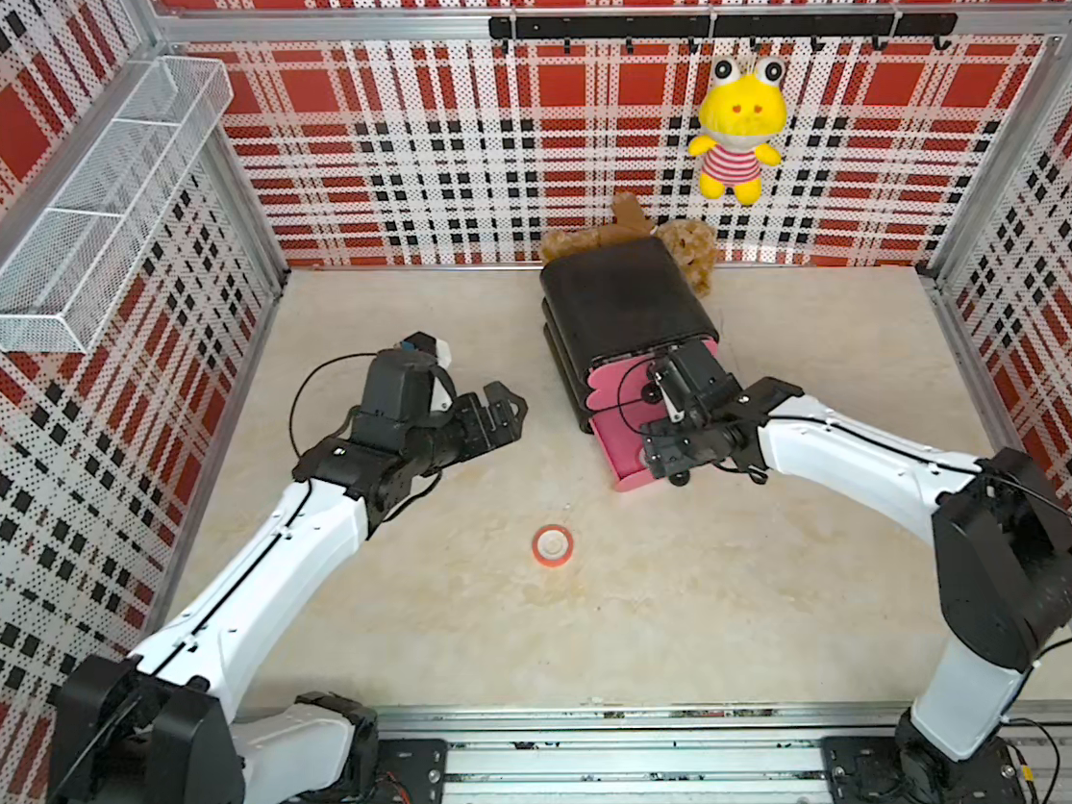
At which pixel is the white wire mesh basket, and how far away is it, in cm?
(56, 293), 69.7 cm
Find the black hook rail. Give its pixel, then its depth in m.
(877, 26), 0.908 m
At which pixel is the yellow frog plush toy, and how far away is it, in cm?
(741, 110), 93.5 cm
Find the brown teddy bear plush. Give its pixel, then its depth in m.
(692, 244), 1.154 m
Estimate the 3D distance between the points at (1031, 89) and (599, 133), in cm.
61.3
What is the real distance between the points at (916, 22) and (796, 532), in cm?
67.9
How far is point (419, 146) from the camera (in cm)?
110.0
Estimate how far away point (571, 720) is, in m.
0.82
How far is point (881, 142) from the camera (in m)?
1.09
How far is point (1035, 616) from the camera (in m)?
0.47
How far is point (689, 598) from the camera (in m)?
0.88
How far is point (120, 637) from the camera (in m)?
0.86
